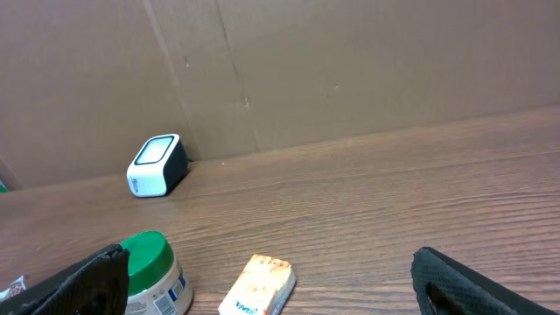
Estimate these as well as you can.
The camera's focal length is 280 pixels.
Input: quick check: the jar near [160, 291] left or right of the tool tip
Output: left
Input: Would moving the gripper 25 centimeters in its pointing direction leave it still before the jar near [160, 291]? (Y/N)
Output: N
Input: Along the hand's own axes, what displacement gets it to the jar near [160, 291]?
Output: 11.5 centimeters to the left, 16.4 centimeters down and 12.3 centimeters forward
